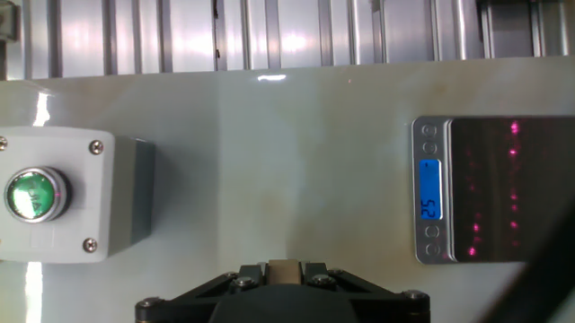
<question>Distance from camera to pixel (421,157): does it exceed 0.21 m?</question>
<answer>Yes</answer>
<question>What's the 3D distance pixel (448,65) to pixel (94,49), in m?</question>
<answer>0.258 m</answer>
<question>Need depth of pixel (223,115) from the camera. [m]</question>
<answer>0.294 m</answer>
<question>From where this photo was taken, how far away is pixel (94,49), in m?</question>
<answer>0.294 m</answer>
